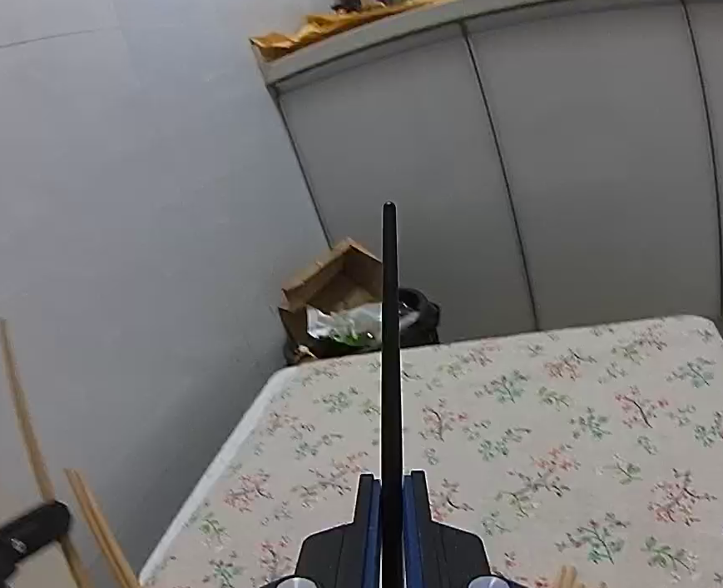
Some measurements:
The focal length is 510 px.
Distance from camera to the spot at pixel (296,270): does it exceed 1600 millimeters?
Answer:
no
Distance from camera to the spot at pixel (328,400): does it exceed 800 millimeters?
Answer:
no
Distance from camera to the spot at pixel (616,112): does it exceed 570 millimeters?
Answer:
yes
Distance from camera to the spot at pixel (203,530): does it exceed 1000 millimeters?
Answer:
no
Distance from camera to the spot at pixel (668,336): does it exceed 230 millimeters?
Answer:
yes
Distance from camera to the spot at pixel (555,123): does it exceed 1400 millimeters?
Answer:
no
